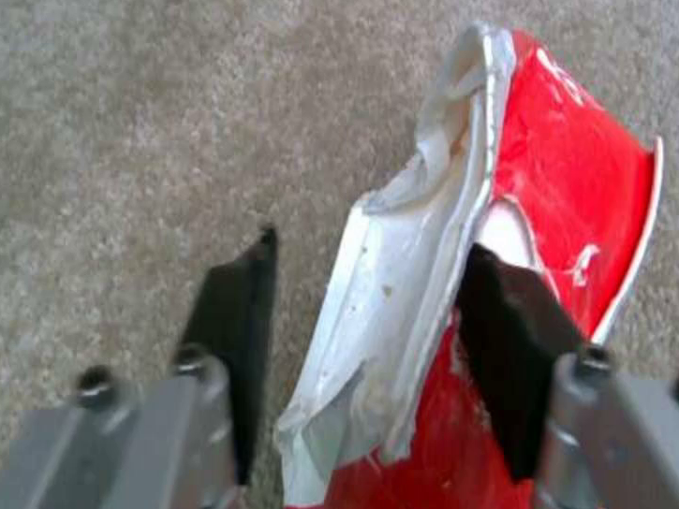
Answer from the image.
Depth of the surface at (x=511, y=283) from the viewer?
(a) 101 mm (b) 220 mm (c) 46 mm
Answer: a
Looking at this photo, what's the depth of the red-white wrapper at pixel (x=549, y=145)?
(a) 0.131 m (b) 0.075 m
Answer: a
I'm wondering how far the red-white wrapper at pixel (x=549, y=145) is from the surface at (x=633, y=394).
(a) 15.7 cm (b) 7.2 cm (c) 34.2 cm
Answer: b
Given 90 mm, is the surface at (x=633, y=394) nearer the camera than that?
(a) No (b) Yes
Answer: b
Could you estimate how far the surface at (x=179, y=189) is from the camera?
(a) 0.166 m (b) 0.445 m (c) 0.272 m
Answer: a
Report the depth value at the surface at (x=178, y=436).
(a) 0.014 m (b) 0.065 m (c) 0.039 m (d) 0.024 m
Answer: b
